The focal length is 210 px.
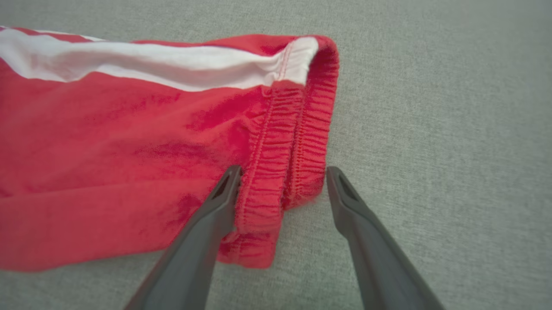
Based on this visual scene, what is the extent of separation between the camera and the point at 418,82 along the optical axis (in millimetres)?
154

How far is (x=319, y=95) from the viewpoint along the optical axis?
0.377ft

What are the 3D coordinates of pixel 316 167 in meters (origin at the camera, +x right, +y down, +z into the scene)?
(0.021, 0.007, 0.110)

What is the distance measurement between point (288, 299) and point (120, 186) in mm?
99

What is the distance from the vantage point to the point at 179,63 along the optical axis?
0.399ft

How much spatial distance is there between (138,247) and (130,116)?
2.84 inches

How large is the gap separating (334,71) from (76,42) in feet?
0.522

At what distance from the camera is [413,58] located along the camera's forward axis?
166mm

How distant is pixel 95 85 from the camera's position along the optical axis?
0.121 metres

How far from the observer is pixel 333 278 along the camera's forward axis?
0.102 metres

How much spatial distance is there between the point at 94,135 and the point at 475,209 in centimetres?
21.8

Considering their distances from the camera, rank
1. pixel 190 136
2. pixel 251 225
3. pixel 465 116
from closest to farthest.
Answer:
pixel 251 225 → pixel 190 136 → pixel 465 116

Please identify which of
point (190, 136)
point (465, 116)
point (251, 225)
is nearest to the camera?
point (251, 225)

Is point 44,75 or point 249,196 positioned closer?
point 249,196

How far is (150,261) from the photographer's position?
0.105 metres

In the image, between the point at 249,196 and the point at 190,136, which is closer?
the point at 249,196

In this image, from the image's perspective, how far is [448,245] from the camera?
10.7 cm

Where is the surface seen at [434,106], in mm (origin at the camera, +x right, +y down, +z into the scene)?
(110, -33, 144)

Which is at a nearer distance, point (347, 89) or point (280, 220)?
point (280, 220)

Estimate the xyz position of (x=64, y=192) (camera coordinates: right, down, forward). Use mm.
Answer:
(-105, 19, 101)

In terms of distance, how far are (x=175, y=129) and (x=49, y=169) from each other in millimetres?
69

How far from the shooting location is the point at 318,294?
0.099 meters

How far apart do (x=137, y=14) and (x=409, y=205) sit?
26.1 centimetres
